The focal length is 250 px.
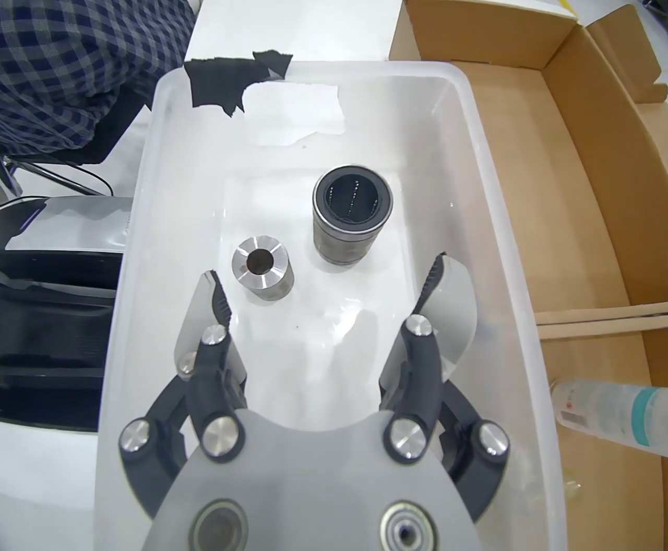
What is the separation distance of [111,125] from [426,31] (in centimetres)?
48.5

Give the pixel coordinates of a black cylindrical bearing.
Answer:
(352, 218)

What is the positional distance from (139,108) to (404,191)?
0.53m

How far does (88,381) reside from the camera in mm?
474

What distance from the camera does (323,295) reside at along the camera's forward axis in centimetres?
21.0

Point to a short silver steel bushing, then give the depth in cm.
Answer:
(263, 268), 17.7 cm

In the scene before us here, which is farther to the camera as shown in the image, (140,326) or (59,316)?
(59,316)

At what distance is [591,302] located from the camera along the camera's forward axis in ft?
0.67

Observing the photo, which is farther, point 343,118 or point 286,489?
point 343,118

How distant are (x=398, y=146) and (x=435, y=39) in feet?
0.53

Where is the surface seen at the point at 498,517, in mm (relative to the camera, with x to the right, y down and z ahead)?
(93, 136, 118)

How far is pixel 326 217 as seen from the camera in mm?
154

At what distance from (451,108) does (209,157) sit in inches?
7.50

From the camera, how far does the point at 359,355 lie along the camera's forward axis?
0.648ft

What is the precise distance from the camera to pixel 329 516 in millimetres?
45

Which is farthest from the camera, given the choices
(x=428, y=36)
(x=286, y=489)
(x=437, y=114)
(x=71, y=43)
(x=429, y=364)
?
(x=428, y=36)

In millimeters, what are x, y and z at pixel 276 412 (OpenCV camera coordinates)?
(-37, 111, 185)

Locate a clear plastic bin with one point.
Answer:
[365, 70]

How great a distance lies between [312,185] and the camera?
0.24 m

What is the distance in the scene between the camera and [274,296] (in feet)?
0.63
